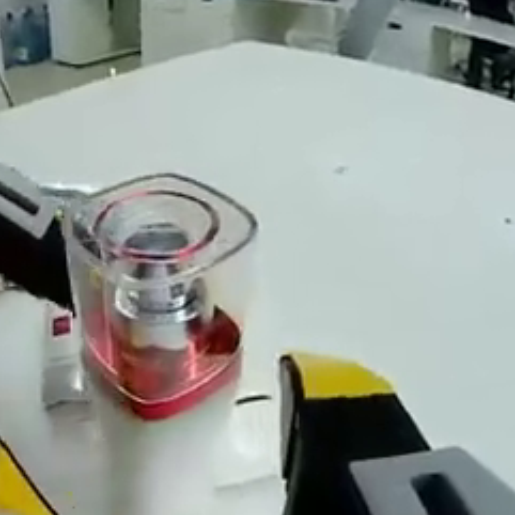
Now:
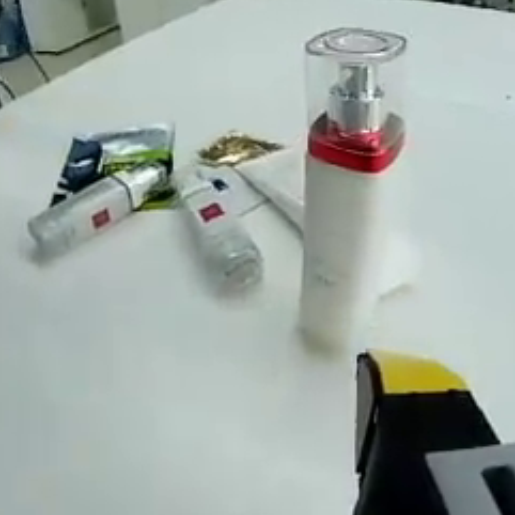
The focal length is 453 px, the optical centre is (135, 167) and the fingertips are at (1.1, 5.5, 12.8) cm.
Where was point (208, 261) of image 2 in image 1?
[46, 381]
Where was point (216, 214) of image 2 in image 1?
[65, 331]
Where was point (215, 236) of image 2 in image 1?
[63, 357]
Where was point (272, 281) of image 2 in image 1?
[98, 436]
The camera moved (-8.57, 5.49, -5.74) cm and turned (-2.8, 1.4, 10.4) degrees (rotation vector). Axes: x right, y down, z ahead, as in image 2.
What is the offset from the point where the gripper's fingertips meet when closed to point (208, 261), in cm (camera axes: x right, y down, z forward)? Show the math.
Same point in image 1: (46, 381)
Lens distortion: significant, but it mostly cancels in the depth
Without the rotation = (46, 381) rotated by (2.8, -1.4, -10.4) degrees = (74, 369)
Parallax in x = 74 - 208 = -134 px
Pixels from centre = 74 - 135 = -61 px
Depth = (focal length * move right - pixels from centre * move ahead) / parallax = (453 * (-8.57) - (-61) * (-5.74)) / (-134) = (-3882.21 - 350.14) / (-134) = -4232.35 / (-134) = 31.6 cm
Right of the camera ~ 5.2 cm
Down from the camera ~ 6.7 cm
From the fingertips = (right, down, depth) - fingertips = (5.2, 6.7, 31.6) - (1.1, 5.5, 12.8) = (4.1, 1.2, 18.8) cm
Would the fingertips close on that exact spot? no
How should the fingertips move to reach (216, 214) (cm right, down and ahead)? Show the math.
Same point in image 1: (65, 331)
Lens distortion: small
Without the rotation = (65, 331) rotated by (2.8, -1.4, -10.4) degrees = (83, 318)
Parallax in x = 83 - 216 = -133 px
Pixels from centre = 83 - 135 = -52 px
Depth = (focal length * move right - pixels from centre * move ahead) / parallax = (453 * (-8.57) - (-52) * (-5.74)) / (-133) = (-3882.21 - 298.48) / (-133) = -4180.69 / (-133) = 31.4 cm
Right of the camera = (x - centre x) * depth / focal length = (216 - 135) * 31.4 / 453 = 5.6 cm
Down from the camera = (y - centre y) * depth / focal length = (214 - 167) * 31.4 / 453 = 3.3 cm
From the fingertips = (right, down, depth) - fingertips = (5.6, 3.3, 31.4) - (1.1, 5.5, 12.8) = (4.5, -2.2, 18.6) cm
Would the fingertips close on that exact spot? no
